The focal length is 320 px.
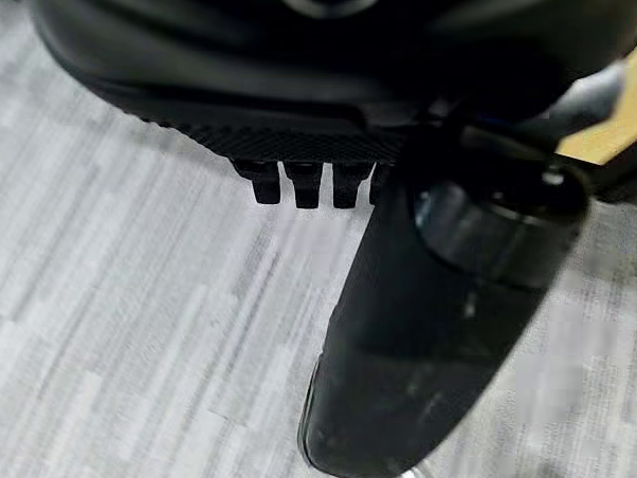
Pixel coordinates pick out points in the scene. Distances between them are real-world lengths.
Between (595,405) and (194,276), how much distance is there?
770mm

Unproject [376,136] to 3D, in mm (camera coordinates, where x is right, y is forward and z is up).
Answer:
(12, 68, 21)

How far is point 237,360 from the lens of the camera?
603 millimetres

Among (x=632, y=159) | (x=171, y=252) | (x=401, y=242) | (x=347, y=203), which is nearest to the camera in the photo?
(x=401, y=242)

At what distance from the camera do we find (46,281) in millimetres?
703

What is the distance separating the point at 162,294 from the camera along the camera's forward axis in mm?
662

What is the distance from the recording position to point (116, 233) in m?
0.721

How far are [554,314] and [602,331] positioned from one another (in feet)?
0.272

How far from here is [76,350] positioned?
0.644 m

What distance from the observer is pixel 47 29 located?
49mm

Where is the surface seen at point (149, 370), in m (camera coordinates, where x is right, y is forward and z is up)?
(-0.320, 0.615, -0.252)

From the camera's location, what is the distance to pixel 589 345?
0.553 metres

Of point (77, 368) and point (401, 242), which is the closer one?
point (401, 242)

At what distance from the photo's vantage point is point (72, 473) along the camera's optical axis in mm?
570

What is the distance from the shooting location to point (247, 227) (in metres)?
0.688

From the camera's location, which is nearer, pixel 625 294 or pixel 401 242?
pixel 401 242

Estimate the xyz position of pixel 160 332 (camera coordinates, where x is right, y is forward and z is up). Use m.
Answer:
(-0.310, 0.636, -0.185)

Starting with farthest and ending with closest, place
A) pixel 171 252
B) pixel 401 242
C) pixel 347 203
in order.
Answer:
1. pixel 171 252
2. pixel 347 203
3. pixel 401 242

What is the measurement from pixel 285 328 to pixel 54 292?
0.503m

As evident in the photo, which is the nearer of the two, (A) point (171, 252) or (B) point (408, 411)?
(B) point (408, 411)

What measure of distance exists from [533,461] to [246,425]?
1.607ft

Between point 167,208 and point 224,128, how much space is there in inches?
28.74

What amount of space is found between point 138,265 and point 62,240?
19.9cm
